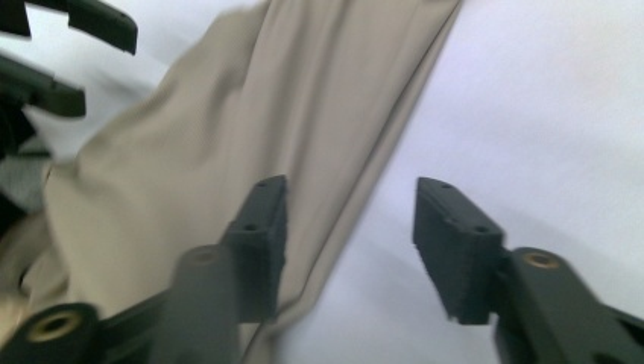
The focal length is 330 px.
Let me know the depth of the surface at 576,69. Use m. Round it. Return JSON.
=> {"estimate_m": 0.17}
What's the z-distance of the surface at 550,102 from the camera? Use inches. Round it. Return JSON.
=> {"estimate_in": 6}
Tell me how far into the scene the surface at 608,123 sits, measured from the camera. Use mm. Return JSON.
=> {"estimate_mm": 150}
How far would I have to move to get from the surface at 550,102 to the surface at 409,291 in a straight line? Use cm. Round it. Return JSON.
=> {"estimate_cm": 12}
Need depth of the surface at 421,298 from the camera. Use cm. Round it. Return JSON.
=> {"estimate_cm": 13}
